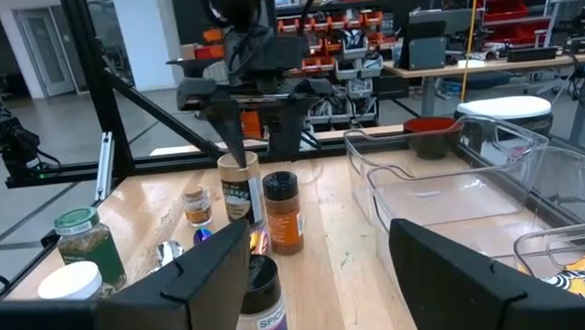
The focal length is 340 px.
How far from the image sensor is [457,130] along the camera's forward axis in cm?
65.7

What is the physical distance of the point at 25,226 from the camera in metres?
2.280

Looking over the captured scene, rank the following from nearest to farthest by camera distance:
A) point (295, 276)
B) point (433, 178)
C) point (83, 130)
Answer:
1. point (295, 276)
2. point (433, 178)
3. point (83, 130)

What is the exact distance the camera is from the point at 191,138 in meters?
0.738

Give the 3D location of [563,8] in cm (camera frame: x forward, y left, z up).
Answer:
(326.1, -258.2, 148.6)

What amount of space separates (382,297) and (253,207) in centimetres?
21.3

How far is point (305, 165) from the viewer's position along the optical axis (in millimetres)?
732

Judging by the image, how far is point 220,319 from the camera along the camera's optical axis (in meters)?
0.075

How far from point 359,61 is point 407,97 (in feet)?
6.365

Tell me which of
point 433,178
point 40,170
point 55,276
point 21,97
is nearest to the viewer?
point 55,276

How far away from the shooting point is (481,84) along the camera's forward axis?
3114 mm

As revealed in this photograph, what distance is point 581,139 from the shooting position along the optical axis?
2.763 m

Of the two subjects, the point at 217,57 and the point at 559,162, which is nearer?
the point at 559,162

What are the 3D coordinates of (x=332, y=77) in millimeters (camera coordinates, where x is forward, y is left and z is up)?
(2338, -271, 599)

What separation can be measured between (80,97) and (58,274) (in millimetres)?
6094

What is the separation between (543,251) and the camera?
270 millimetres

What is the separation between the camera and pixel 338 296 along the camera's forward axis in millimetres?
371

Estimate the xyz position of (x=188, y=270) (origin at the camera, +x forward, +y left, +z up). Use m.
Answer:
(0.068, 0.022, -0.022)

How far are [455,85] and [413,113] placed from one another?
0.478 metres

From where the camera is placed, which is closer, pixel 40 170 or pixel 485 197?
pixel 485 197

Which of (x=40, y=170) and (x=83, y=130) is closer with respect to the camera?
(x=40, y=170)

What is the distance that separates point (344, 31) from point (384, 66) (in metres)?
0.399

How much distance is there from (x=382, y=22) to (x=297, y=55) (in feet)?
7.147
